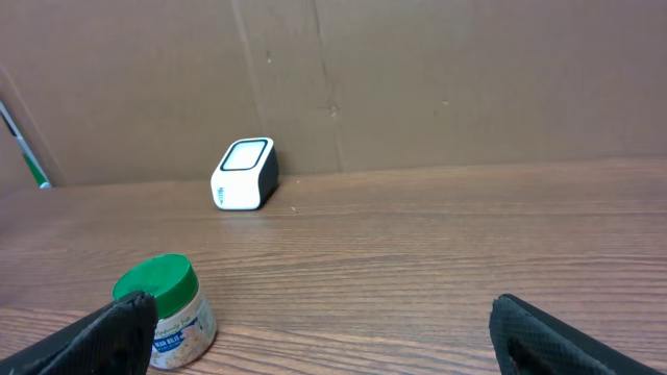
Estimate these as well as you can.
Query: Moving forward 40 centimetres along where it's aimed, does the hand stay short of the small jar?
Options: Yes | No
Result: No
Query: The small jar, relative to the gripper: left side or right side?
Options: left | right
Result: left
